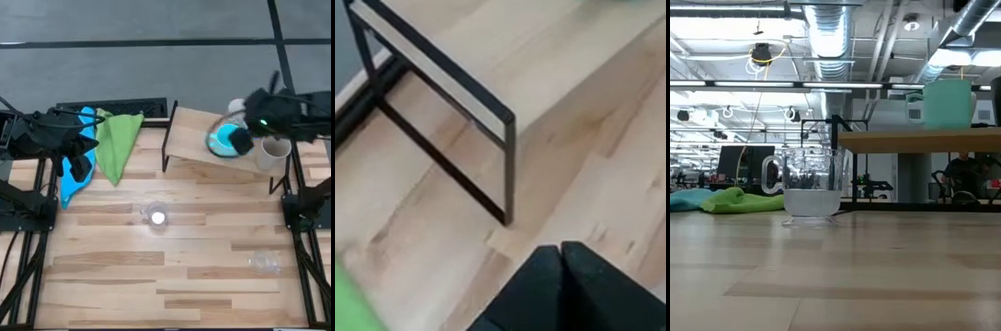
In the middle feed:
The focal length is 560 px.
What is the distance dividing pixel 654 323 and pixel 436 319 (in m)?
0.458

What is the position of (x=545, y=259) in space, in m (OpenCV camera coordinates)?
(0.008, 0.016, 0.095)

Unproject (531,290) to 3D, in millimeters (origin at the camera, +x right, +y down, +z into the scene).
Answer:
(5, 18, 82)

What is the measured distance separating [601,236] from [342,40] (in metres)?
1.442

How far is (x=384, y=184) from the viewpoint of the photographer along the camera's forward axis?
57.1cm

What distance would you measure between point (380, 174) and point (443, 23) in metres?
0.177

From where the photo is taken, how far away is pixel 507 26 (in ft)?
1.576

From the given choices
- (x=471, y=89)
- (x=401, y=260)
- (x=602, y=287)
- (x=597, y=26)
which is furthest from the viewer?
(x=401, y=260)

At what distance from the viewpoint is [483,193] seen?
0.565 meters

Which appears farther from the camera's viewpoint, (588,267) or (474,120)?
(474,120)

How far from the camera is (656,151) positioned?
0.595m

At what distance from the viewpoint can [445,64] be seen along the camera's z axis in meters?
0.420

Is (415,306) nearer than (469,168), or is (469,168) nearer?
(415,306)

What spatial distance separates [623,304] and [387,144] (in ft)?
1.761

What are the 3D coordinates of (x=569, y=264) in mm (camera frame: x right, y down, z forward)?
(12, 16, 94)

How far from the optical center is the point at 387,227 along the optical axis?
1.800 ft

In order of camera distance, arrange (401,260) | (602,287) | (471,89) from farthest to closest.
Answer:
(401,260), (471,89), (602,287)

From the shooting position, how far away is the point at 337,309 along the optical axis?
1.640ft

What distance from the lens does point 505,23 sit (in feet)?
1.583

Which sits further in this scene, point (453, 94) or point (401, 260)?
point (401, 260)

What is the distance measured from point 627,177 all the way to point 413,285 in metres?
0.240

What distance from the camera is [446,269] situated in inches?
20.82
